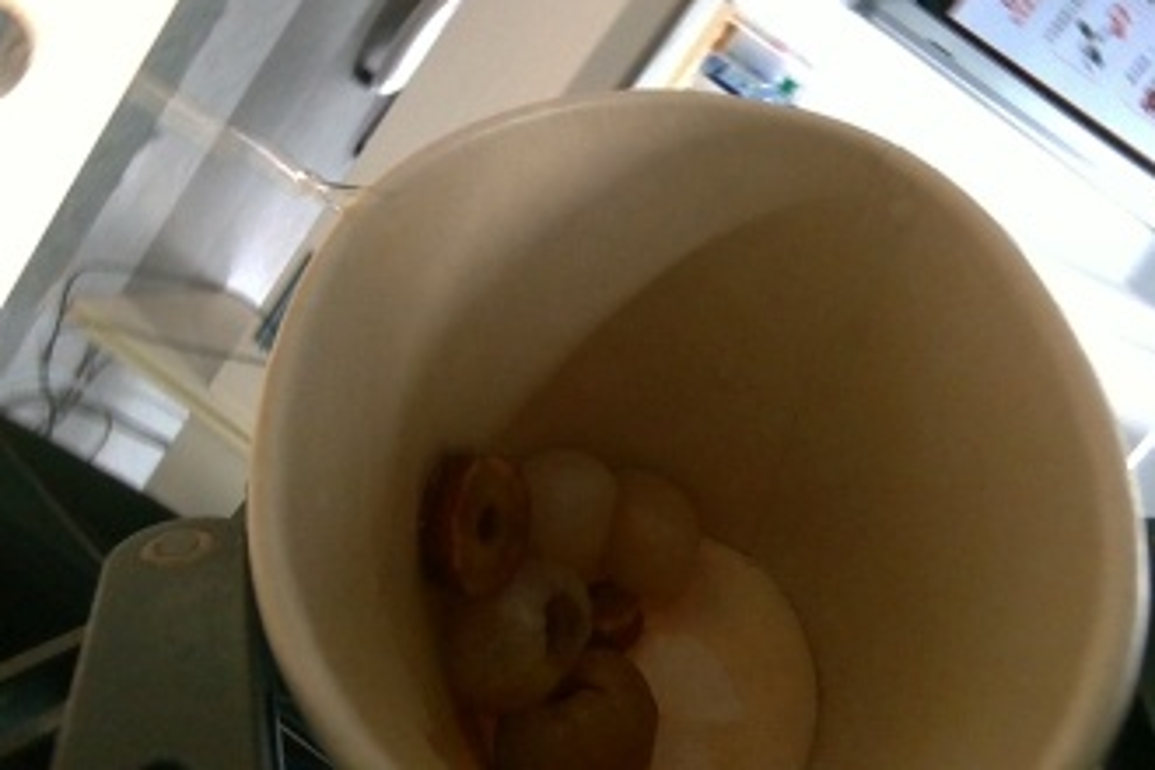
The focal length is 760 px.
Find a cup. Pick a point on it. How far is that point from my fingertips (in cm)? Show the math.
Where the fingertips would meet: pixel (632, 393), depth ≈ 11.2 cm
Cup: pixel (810, 334), depth ≈ 11.4 cm
Ahead = object depth − fingertip depth = 11.4 − 11.2 = 0.2 cm
Right of the fingertips ≈ 2.7 cm
Down from the fingertips ≈ -0.9 cm
Distance = √(ahead² + right² + down²) = √(0.2² + 2.7² + (-0.9)²) = 2.9 cm
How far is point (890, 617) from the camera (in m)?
0.100
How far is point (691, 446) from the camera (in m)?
0.148
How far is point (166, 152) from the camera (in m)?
1.439
